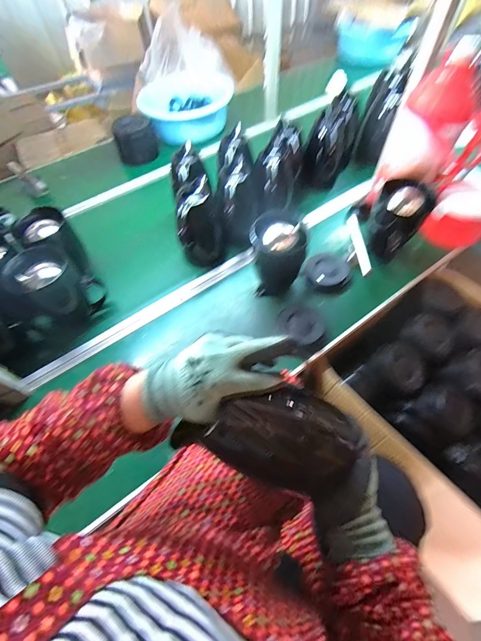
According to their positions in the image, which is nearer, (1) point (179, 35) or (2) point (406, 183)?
(2) point (406, 183)

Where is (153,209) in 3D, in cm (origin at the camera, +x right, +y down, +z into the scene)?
(-26.9, -34.2, 89.7)

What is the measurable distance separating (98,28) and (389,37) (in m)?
1.878

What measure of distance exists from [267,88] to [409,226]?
0.887 metres

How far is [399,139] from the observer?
0.785 m

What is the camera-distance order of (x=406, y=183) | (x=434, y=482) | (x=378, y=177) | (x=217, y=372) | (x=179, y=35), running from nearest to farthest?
(x=217, y=372), (x=434, y=482), (x=406, y=183), (x=378, y=177), (x=179, y=35)

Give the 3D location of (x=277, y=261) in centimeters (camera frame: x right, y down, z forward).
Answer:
(8.9, -14.1, 69.2)

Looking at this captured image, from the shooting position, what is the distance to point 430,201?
687 mm

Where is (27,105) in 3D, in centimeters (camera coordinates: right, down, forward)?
(-114.9, -115.9, 157.4)

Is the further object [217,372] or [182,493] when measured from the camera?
[182,493]

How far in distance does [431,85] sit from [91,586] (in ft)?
3.386

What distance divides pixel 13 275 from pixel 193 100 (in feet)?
3.772

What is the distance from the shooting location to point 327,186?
100.5cm

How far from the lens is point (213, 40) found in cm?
167.6

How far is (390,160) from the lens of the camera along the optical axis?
824 millimetres

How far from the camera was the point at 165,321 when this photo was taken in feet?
2.539

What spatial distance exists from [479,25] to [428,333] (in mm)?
2397

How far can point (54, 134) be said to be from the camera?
144.3 cm

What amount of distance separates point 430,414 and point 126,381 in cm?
68.4

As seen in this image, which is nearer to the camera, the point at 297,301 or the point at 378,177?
the point at 297,301

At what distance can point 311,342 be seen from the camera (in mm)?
673

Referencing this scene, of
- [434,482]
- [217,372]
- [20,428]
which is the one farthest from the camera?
[434,482]

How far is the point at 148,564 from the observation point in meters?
0.258
